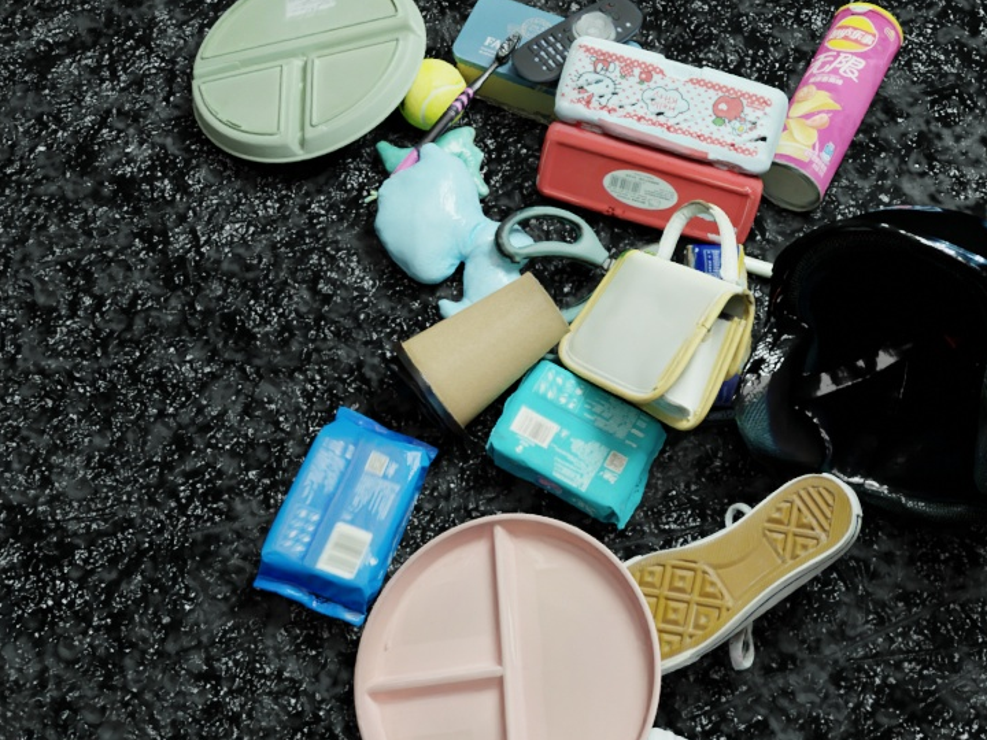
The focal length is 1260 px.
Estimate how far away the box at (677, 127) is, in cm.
111.7
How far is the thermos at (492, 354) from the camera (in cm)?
102.1
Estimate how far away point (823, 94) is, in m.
1.153
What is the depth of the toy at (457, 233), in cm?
110.5
